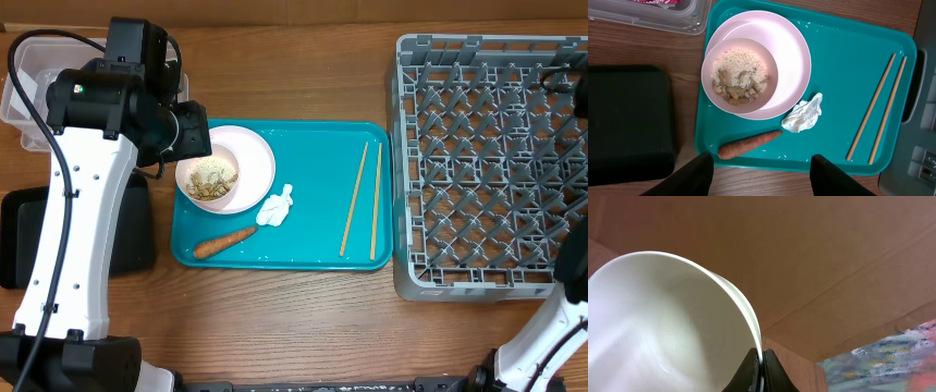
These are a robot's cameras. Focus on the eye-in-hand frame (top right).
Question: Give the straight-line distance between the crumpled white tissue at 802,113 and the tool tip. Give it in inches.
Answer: 9.9

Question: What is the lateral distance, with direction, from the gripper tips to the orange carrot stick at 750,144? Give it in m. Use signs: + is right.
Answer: -0.022

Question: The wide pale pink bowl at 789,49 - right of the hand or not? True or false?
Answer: True.

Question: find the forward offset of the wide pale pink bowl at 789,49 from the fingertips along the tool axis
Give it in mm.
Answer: 257

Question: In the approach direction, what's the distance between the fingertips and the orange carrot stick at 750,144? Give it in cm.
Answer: 18.6

